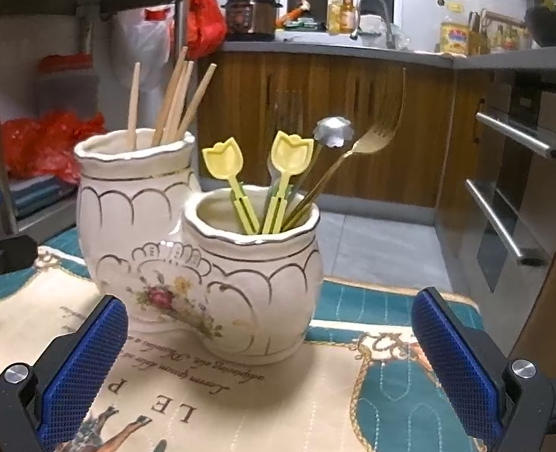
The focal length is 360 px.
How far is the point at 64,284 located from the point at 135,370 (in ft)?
0.410

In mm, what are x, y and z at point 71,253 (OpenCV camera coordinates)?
(-211, 31, 320)

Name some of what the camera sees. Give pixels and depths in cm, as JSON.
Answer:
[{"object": "gold fork", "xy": [376, 136], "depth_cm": 20.5}, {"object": "cream ceramic double holder", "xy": [212, 277], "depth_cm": 19.1}, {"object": "tablecloth", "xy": [270, 439], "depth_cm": 17.1}, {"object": "oven", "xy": [519, 185], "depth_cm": 66.6}]

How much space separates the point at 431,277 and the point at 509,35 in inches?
48.87

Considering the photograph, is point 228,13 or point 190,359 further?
point 228,13

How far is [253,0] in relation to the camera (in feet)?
4.828

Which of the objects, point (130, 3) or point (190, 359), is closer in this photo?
point (190, 359)

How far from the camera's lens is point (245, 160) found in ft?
5.626

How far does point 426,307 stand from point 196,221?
133mm

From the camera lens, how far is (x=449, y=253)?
1.242 meters

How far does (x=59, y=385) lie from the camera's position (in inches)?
2.45

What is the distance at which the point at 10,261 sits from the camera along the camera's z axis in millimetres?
135

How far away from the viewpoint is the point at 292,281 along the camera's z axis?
0.196 metres

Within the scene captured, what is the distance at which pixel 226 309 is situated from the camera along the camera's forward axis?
0.632ft

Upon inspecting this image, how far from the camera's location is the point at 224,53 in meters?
1.508

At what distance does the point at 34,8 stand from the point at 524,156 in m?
1.251

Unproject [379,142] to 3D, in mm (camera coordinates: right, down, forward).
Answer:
(61, -49, 202)

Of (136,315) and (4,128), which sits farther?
(4,128)
